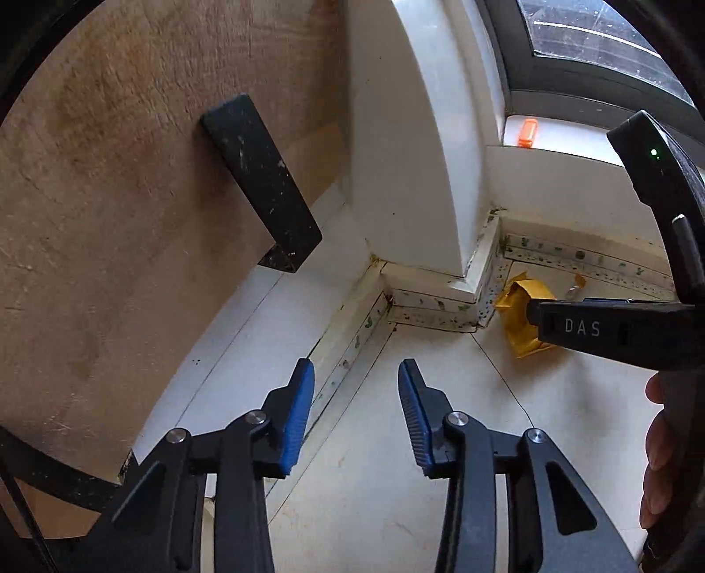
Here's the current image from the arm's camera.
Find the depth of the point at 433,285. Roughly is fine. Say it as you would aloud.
Twenty-two centimetres
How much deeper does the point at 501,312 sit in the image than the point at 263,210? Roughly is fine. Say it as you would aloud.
Ten centimetres
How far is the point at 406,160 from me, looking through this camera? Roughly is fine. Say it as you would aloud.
Fifteen centimetres
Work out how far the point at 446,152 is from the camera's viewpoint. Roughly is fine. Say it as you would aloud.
Fourteen centimetres
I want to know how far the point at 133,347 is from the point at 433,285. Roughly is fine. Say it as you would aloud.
Twenty-one centimetres
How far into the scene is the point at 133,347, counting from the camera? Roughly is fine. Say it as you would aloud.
Eight centimetres
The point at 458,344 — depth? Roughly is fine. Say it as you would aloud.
Twenty-two centimetres
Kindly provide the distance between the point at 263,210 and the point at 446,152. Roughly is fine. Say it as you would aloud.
Eleven centimetres
